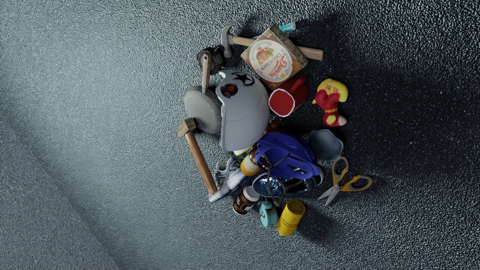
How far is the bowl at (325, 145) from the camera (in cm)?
103.4
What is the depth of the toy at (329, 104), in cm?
97.1
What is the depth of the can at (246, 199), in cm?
135.2
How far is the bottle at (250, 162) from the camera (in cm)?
120.7
